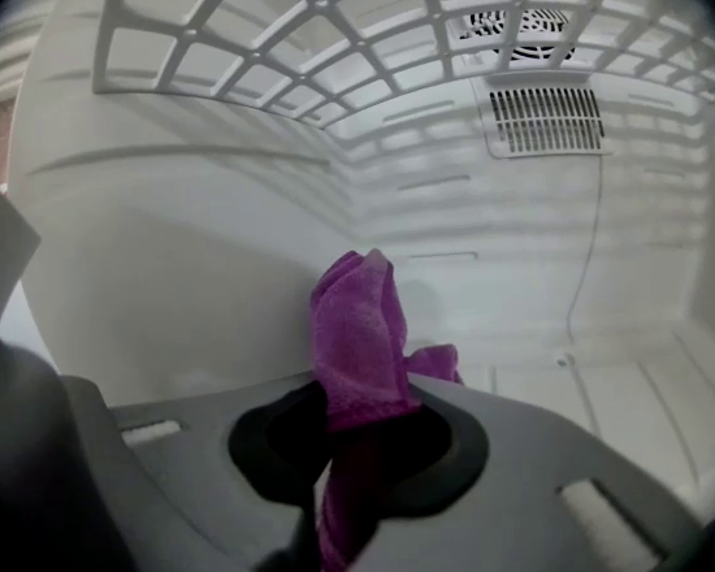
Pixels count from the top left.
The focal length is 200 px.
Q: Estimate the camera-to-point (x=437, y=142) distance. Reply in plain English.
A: The camera sees point (x=437, y=142) at a depth of 11.9 centimetres.
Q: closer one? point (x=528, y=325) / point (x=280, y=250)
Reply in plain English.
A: For point (x=528, y=325) versus point (x=280, y=250), closer to the camera is point (x=280, y=250).
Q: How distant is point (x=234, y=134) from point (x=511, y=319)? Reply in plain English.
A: As the crow flies, point (x=511, y=319) to point (x=234, y=134) is 23.1 centimetres.
